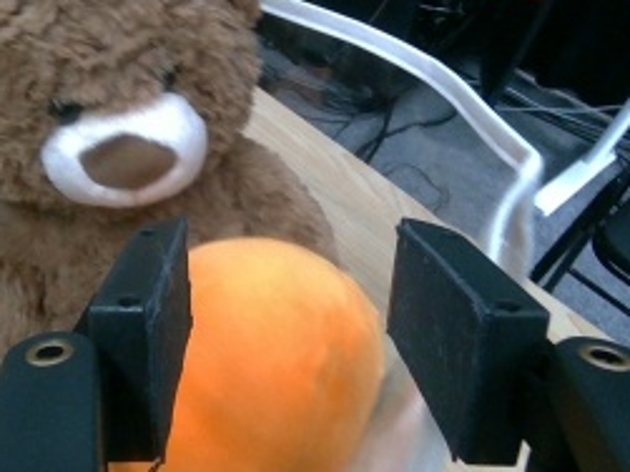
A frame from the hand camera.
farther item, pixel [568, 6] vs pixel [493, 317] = pixel [568, 6]
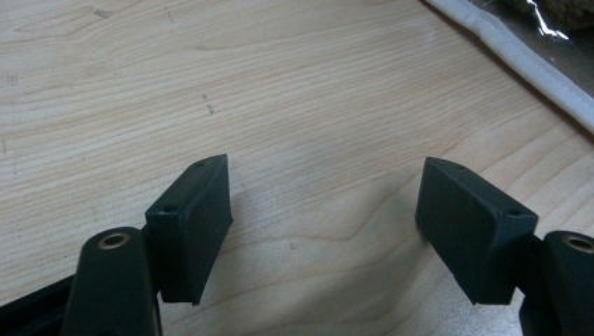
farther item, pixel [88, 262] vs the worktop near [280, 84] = the worktop near [280, 84]
